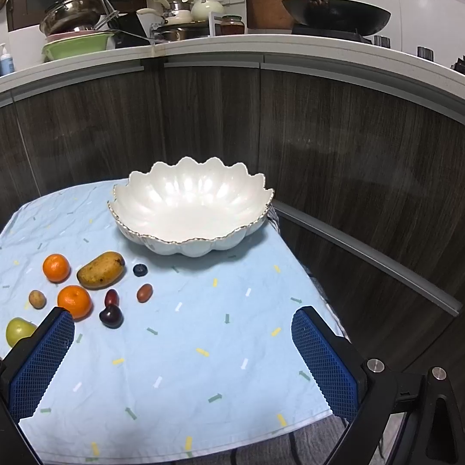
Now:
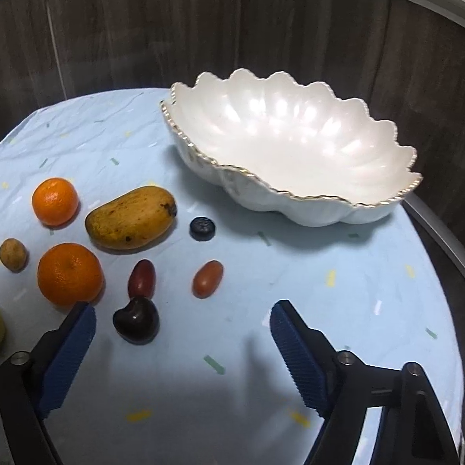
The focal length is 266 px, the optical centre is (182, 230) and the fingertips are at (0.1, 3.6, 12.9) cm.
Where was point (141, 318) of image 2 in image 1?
[112, 314]
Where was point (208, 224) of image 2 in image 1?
[143, 267]
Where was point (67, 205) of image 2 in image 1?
[65, 268]
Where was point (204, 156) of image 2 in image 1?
[132, 231]
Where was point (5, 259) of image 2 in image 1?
[34, 301]
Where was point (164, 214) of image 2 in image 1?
[118, 265]
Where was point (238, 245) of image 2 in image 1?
[160, 275]
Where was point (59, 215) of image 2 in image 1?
[61, 275]
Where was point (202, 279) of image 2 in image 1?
[140, 293]
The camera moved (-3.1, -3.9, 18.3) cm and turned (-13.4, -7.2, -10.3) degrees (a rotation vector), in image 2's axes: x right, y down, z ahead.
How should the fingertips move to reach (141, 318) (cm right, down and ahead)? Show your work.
In image 1: (112, 314)
Lens distortion: small
Corrected for the turn = (112, 314) rotated by (13.4, 7.2, 10.3) degrees = (141, 238)
Disparity in y = 238 - 318 = -80 px
Pixels from centre = 238 - 230 = 8 px
Depth = (focal length * move down - pixels from centre * move ahead) / disparity = (266 * (-3.9) - 8 * 18.3) / (-80) = (-1037.4 - 146.4) / (-80) = -1183.8 / (-80) = 14.8 cm
Right of the camera ~ -2.4 cm
Down from the camera ~ 5.2 cm
Offset = (right, down, depth) - fingertips = (-2.4, 5.2, 14.8) - (0.1, 3.6, 12.9) = (-2.5, 1.6, 1.9) cm
Between the fingers? no
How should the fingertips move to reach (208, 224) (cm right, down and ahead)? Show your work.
In image 1: (143, 267)
Lens distortion: small
Corrected for the turn = (143, 267) rotated by (13.4, 7.2, 10.3) degrees = (176, 200)
Disparity in x = 176 - 208 = -32 px
Pixels from centre = 176 - 182 = -6 px
Depth = (focal length * move right - pixels from centre * move ahead) / disparity = (266 * (-3.1) - (-6) * 18.3) / (-32) = (-824.6 - (-109.8)) / (-32) = -714.8 / (-32) = 22.3 cm
Right of the camera = (x - centre x) * depth / focal length = (208 - 182) * 22.3 / 266 = 2.2 cm
Down from the camera = (y - centre y) * depth / focal length = (224 - 230) * 22.3 / 266 = -0.5 cm
Offset = (right, down, depth) - fingertips = (2.2, -0.5, 22.3) - (0.1, 3.6, 12.9) = (2.1, -4.1, 9.4) cm
Between the fingers? no
